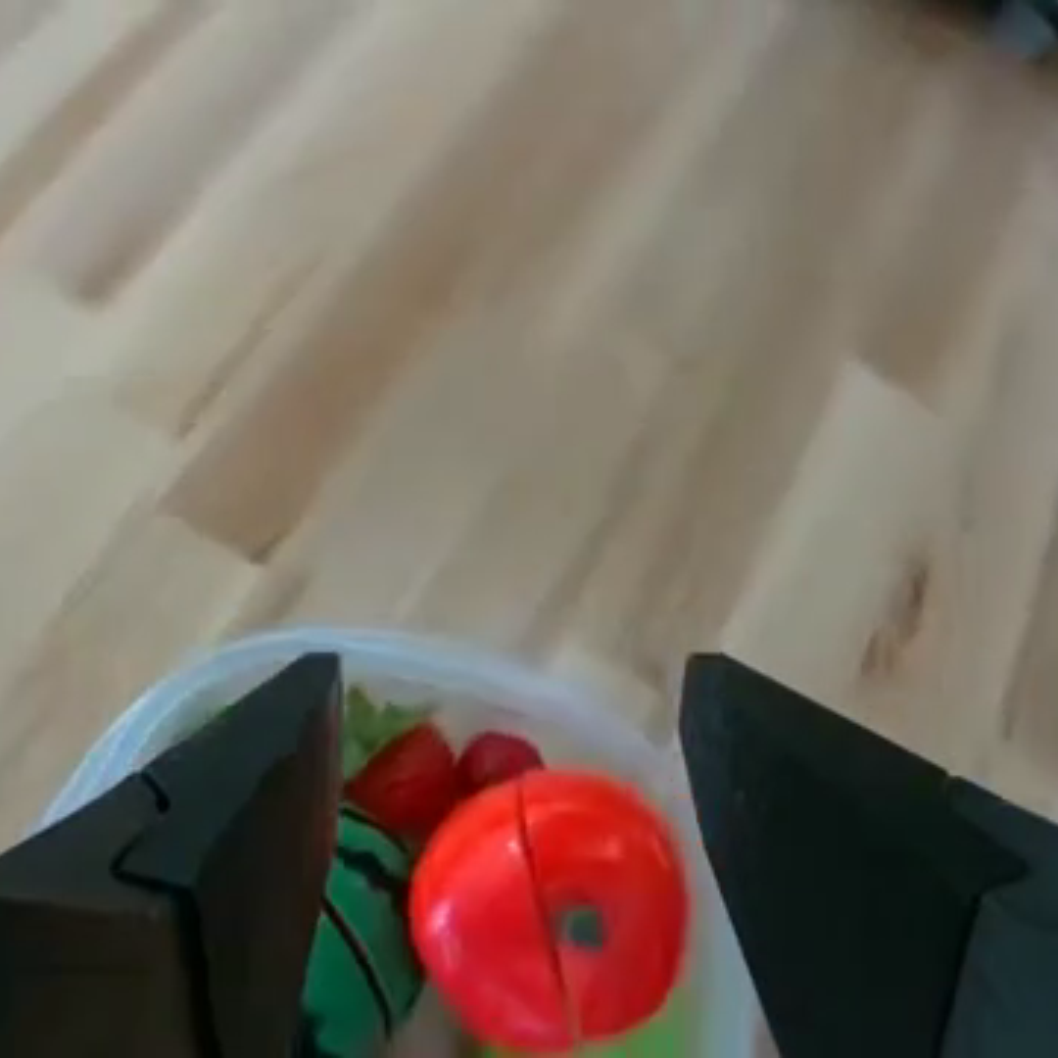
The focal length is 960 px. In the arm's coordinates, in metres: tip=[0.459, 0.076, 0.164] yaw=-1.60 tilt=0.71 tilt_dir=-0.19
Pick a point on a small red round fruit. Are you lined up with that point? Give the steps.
Small red round fruit: pixel (545, 880)
Where the gripper would land if lowered vertically: (415, 804)
Error right in the picture ≈ 0.021 m
Error up in the picture ≈ -0.018 m
Picture right, in the arm's axes = (cos(yaw), sin(yaw)) = (cos(-1.60), sin(-1.60)) = (-0.029, -1.000)
Picture up, in the arm's axes = (-sin(yaw), cos(yaw)) = (1.000, -0.029)
Move = error right * picture right + error up * picture up = 0.021 * (-0.029, -1.000) + (-0.018) * (1.000, -0.029) = (-0.019, -0.020) m
Goal = tip + move = (0.459, 0.076) + (-0.019, -0.020) = (0.440, 0.056) m
Length of the move = sqrt((-0.019)^2 + (-0.020)^2) = 0.028 m
Lined up (within 0.02 m)? 0.028 >= 0.02, so no
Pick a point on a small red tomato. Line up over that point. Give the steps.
Small red tomato: pixel (501, 753)
Where the gripper would land if lowered vertically: (415, 804)
Error right in the picture ≈ 0.022 m
Error up in the picture ≈ 0.013 m
Picture right, in the arm's axes = (cos(yaw), sin(yaw)) = (cos(-1.60), sin(-1.60)) = (-0.029, -1.000)
Picture up, in the arm's axes = (-sin(yaw), cos(yaw)) = (1.000, -0.029)
Move = error right * picture right + error up * picture up = 0.022 * (-0.029, -1.000) + 0.013 * (1.000, -0.029) = (0.012, -0.022) m
Goal = tip + move = (0.459, 0.076) + (0.012, -0.022) = (0.471, 0.054) m
Length of the move = sqrt(0.012^2 + (-0.022)^2) = 0.025 m
Lined up before the move (within 0.02 m)? 0.025 >= 0.02, so no
